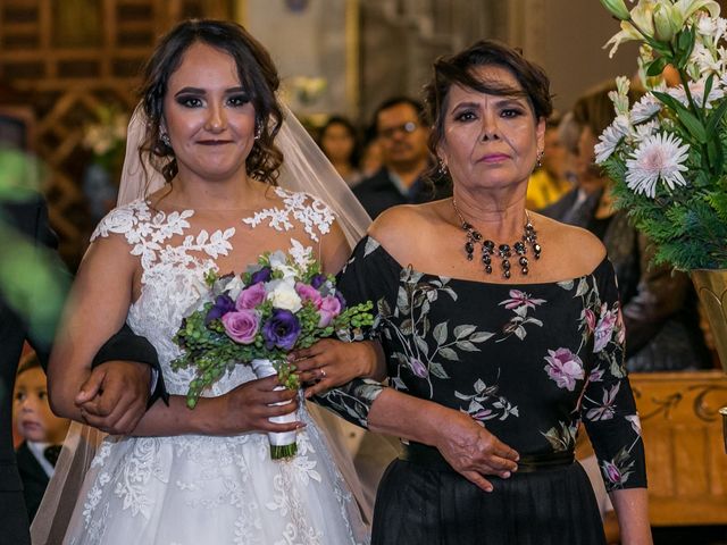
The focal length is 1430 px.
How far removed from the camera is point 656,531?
706 cm

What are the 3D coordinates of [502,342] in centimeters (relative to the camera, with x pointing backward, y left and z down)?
(-344, -33, 17)

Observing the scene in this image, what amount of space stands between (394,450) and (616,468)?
124 cm

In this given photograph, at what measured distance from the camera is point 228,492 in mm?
3609

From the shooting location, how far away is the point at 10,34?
17234mm

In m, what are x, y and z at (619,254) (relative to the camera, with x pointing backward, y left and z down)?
(-5.78, -1.03, -0.07)

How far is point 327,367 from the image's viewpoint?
339 centimetres

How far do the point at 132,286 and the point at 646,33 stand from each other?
56.3 inches

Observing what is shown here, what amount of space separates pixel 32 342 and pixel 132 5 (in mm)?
14096

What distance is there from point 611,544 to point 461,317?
2.96 meters

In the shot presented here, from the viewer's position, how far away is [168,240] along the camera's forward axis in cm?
370

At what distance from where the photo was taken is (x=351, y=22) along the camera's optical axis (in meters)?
16.1

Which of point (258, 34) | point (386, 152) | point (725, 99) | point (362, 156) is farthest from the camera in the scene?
point (258, 34)

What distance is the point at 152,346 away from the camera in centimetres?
357

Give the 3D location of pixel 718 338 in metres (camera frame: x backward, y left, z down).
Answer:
(-3.17, -0.79, 0.15)

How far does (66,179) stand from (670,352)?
12.1m

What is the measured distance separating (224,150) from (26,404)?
6.08 ft

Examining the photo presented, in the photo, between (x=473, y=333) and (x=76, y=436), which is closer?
(x=473, y=333)

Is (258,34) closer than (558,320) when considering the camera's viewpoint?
No

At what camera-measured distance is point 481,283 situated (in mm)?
3475

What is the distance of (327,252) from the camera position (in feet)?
12.8

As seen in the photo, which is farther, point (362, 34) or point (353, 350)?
point (362, 34)

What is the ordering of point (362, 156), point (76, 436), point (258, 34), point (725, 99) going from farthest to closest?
point (258, 34)
point (362, 156)
point (76, 436)
point (725, 99)
